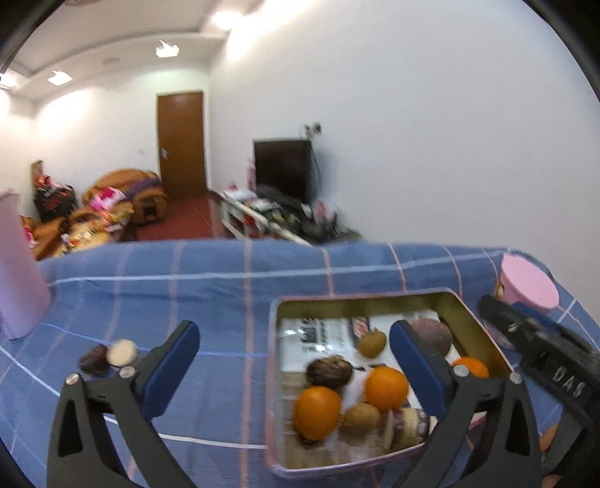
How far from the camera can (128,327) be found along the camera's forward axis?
0.697 ft

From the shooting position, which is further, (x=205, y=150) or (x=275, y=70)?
(x=205, y=150)

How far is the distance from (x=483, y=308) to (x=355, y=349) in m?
0.129

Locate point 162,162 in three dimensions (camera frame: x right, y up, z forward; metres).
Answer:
(-2.304, 1.660, 3.339)

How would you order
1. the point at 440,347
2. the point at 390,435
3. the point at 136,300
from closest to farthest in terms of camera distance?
the point at 390,435, the point at 440,347, the point at 136,300

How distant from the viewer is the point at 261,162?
1836mm

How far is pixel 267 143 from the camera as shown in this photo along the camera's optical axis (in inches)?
66.33

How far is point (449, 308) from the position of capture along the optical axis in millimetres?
215

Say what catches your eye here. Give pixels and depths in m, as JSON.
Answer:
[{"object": "TV", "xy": [283, 169], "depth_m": 1.600}, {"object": "dark wrinkled fruit", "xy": [329, 372], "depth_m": 0.154}, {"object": "small green-brown fruit", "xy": [371, 342], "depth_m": 0.194}, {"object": "rectangular metal tin", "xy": [359, 300], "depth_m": 0.218}]

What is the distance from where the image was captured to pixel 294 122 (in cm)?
158.7

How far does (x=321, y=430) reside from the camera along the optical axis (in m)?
0.123

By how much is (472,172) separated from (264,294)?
98.2cm

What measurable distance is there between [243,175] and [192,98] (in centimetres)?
231.9

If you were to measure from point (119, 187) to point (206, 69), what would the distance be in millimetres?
2679

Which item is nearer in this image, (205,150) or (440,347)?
(440,347)

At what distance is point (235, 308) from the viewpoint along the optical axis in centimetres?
23.8

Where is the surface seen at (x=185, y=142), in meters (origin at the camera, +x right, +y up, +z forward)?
(-1.937, 2.071, 3.452)

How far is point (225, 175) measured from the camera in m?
3.184
